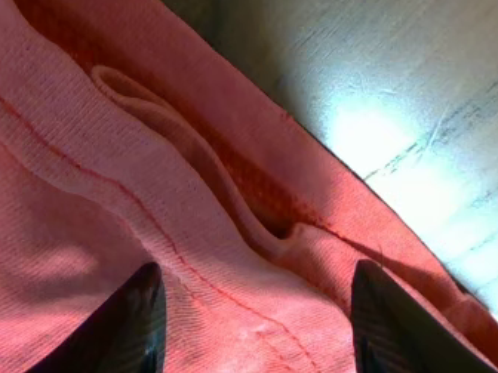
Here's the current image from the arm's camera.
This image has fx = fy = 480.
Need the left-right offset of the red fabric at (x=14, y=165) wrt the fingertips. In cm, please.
4 centimeters left.

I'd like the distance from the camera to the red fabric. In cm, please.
Approx. 9 centimeters.

